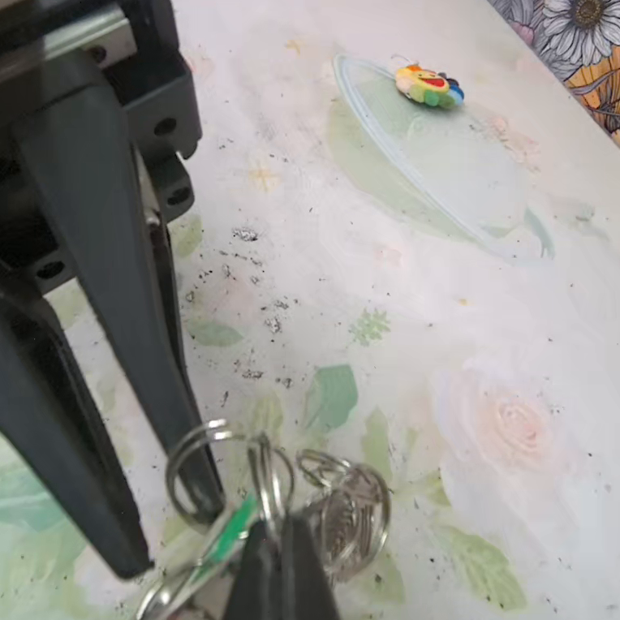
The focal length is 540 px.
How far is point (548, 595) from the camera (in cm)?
29.8
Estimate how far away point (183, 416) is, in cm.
10.5
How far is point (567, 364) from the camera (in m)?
0.399
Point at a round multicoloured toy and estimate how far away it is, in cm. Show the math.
Pixel: (426, 88)
Opposite edges: (395, 77), (463, 96)
Size in pixels = √((463 − 395)² + (96 − 77)²) = 71 px
Actual size ≈ 7.0 cm
Distance = focal length × actual size / size in pixels = 540 × 7.0 / 71 = 53.2 cm
